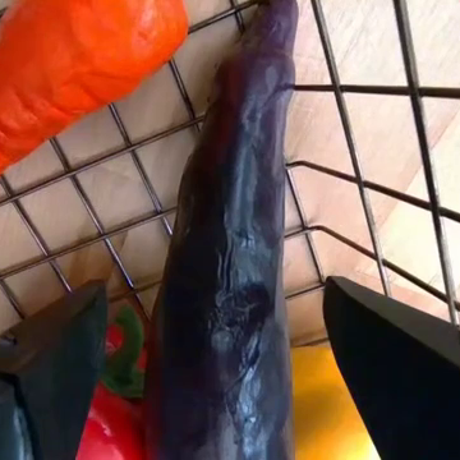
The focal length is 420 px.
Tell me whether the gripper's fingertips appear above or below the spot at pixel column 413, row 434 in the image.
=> Above.
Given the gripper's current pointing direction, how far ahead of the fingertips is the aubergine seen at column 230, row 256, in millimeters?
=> 7 millimeters.
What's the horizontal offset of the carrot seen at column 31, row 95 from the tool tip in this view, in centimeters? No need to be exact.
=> 5 centimeters to the left.
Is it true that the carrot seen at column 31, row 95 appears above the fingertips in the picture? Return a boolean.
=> True.
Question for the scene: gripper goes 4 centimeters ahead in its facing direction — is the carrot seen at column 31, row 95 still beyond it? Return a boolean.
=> False
